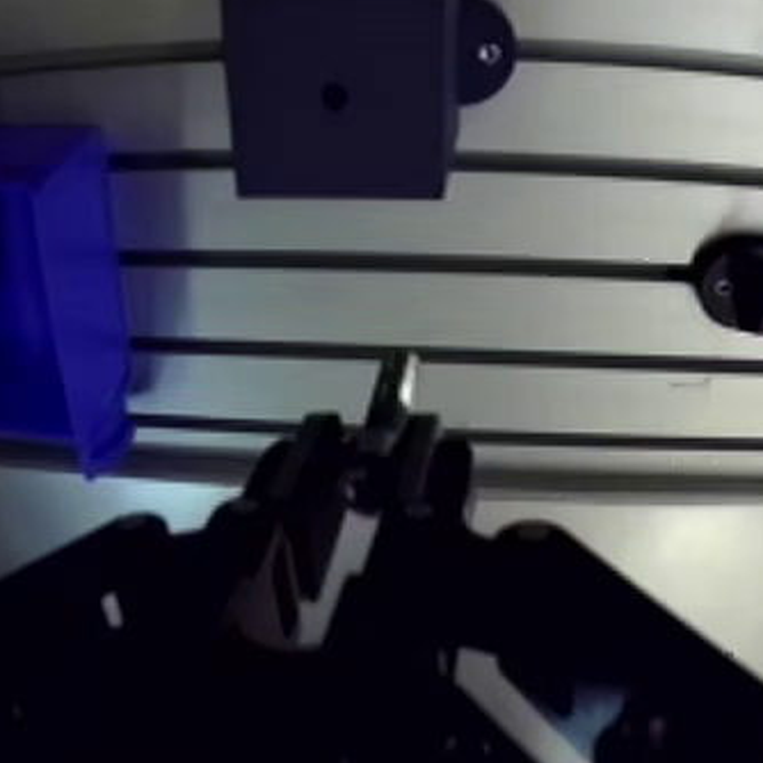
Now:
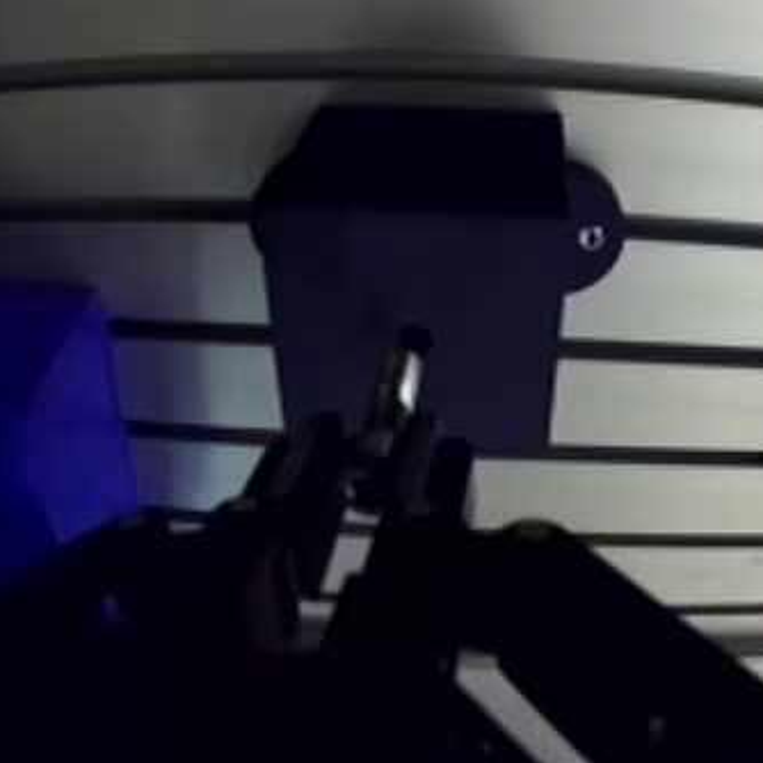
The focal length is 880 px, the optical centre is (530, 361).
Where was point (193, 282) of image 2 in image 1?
[178, 116]
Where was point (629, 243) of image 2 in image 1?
[520, 63]
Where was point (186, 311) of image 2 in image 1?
[172, 142]
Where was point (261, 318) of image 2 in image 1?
[227, 145]
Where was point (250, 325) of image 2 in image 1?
[220, 153]
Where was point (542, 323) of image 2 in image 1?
[429, 76]
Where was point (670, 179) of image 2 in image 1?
[554, 8]
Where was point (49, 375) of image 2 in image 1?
[56, 172]
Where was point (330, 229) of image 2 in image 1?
[271, 8]
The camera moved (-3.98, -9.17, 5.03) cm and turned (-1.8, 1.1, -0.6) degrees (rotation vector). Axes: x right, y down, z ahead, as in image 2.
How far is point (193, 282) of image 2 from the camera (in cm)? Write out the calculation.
Same point in image 1: (178, 116)
Lens distortion: too large to triangulate
Depth by eye ≈ 29.1 cm
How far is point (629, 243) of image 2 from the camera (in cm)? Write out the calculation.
Same point in image 1: (520, 63)
Lens distortion: too large to triangulate
Depth by eye ≈ 28.4 cm
